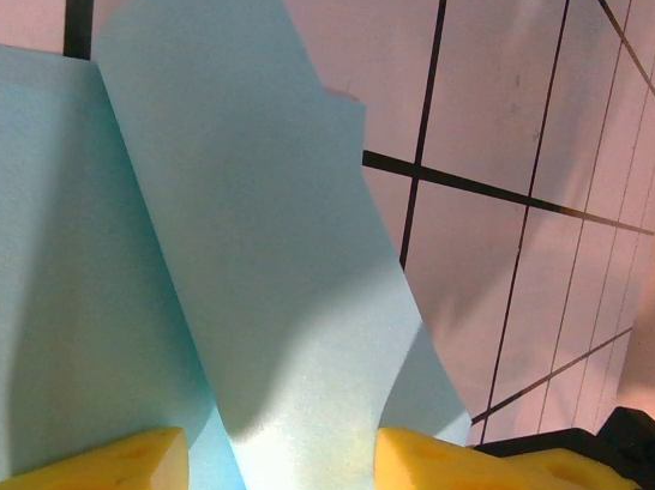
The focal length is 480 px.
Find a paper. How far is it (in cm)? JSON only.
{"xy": [250, 228], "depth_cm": 7.3}
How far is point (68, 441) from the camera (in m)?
0.08
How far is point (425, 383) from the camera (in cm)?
9.1
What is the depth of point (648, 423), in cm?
14.0
